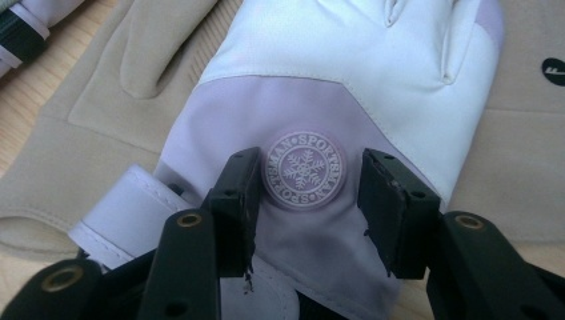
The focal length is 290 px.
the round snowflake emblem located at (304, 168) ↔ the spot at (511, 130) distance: 9.2 centimetres
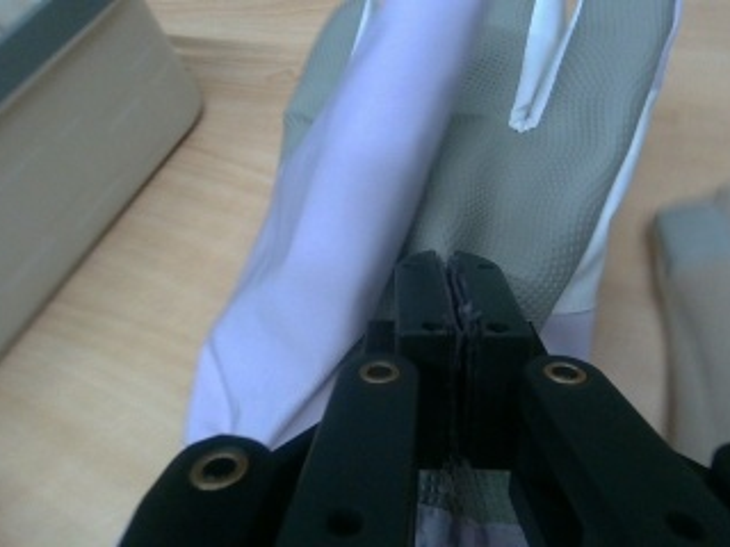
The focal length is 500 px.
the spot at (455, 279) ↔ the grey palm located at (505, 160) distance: 4.5 centimetres
